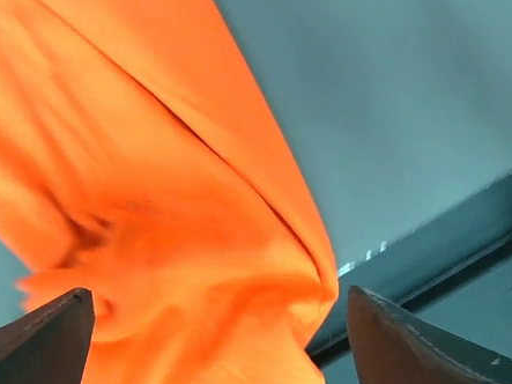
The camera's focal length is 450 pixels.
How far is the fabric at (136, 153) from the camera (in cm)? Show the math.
Actual size ~ 15.6 cm
Opposite edges: (1, 238), (252, 81)
Size in pixels = sqrt((252 - 1)**2 + (238 - 81)**2) = 296 px
Distance = focal length * actual size / size in pixels = 450 * 15.6 / 296 = 23.7 cm
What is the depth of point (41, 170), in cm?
23.0
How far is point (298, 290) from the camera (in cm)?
23.3
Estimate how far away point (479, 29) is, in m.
0.215
